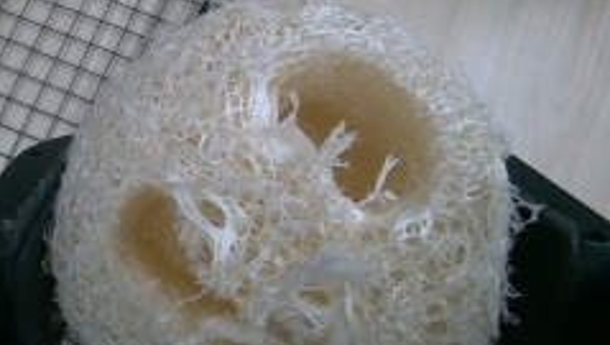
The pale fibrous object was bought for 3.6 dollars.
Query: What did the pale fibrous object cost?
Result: 3.6 dollars
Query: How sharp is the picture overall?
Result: It is somewhat soft and blurry, with little fine detail.
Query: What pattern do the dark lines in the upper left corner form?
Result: They form a criss-cross grid.
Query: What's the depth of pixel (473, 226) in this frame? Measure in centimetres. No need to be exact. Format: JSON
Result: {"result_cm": 7}
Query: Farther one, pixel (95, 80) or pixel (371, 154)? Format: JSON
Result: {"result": "pixel (95, 80)"}
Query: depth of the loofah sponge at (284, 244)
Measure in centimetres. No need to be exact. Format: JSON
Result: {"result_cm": 7}
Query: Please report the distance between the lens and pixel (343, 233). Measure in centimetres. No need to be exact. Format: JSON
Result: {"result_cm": 7}
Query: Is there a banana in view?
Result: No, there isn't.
